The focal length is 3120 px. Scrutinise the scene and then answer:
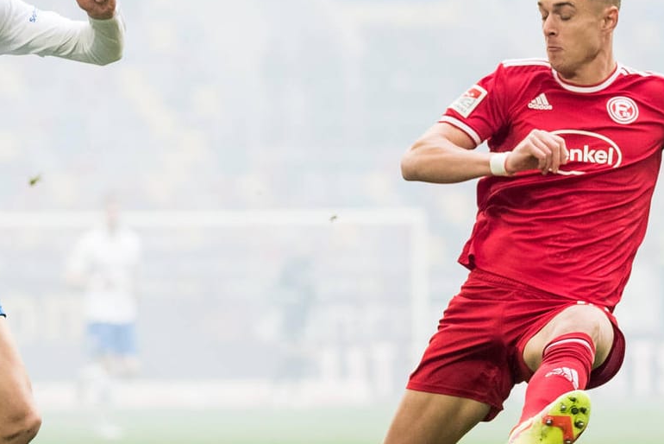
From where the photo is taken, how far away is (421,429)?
10.8m

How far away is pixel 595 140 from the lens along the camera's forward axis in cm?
1052

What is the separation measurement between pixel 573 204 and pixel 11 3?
6.54 feet

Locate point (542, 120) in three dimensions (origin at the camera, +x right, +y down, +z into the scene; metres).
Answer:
(0.71, -0.34, 10.60)

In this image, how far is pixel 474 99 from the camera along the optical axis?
421 inches

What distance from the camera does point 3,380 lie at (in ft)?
31.1

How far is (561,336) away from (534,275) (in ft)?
2.27

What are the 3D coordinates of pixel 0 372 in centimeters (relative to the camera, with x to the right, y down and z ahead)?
(-101, 46, 946)

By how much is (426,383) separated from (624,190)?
96cm

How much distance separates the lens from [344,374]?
46970 mm

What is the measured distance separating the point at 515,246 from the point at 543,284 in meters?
0.26

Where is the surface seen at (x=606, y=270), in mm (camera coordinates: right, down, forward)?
(912, 162, 10393)

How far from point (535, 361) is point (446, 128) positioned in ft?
3.11

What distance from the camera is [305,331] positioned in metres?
48.0

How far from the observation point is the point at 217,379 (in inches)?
1898

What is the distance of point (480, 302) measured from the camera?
419 inches

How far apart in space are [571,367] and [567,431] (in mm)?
672

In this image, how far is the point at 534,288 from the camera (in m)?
10.4
